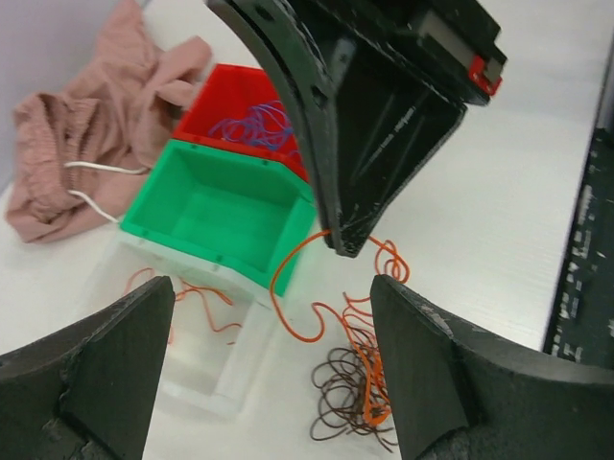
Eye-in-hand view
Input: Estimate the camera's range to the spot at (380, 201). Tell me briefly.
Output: 19.0 cm.
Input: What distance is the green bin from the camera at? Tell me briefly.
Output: That's 50.2 cm.
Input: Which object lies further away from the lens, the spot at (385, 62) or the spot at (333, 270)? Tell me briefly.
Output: The spot at (333, 270) is farther.
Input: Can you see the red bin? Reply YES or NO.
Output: YES.
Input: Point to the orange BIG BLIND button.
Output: I can't find the orange BIG BLIND button in this picture.
